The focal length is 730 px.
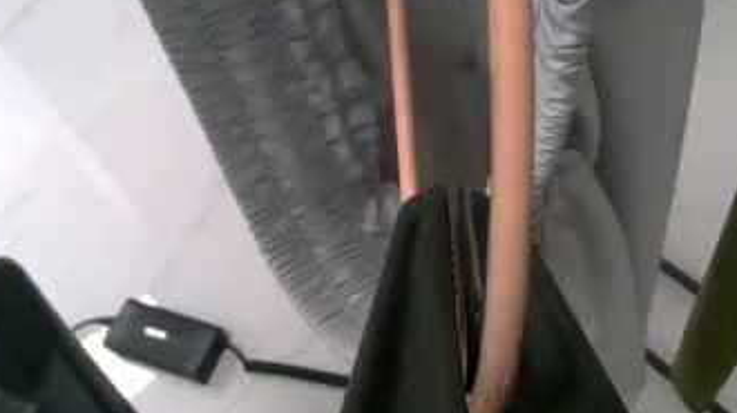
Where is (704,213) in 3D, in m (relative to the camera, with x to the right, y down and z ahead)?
(0.581, 0.011, 1.220)

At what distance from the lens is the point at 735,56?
1376 mm

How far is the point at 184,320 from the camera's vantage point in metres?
1.245

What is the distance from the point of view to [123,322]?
1.265 meters

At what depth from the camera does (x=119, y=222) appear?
4.757 feet

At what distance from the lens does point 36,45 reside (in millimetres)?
1810

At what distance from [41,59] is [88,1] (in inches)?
7.92

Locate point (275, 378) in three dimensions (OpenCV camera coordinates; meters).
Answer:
(-0.153, 0.287, 1.201)

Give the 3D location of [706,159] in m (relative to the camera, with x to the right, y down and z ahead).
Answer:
(0.609, -0.085, 1.272)

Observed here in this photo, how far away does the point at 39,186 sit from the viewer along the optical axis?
1547mm

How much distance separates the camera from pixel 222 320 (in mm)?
1281

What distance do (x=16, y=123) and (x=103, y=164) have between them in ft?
0.937

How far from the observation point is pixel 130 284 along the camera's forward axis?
1.361 m

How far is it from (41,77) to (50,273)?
0.573 metres

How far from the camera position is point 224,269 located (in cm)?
134.0
